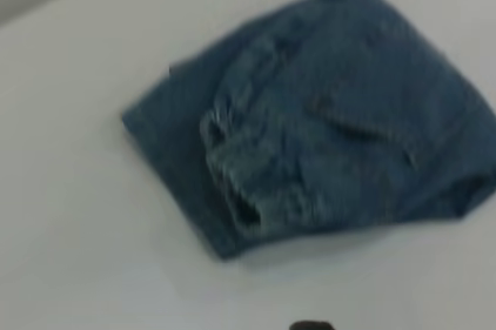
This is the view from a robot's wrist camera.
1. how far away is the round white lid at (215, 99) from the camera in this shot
I can't find the round white lid in this picture.
2. Point to the pants, then give the depth in inches.
(339, 114), 23.3 in
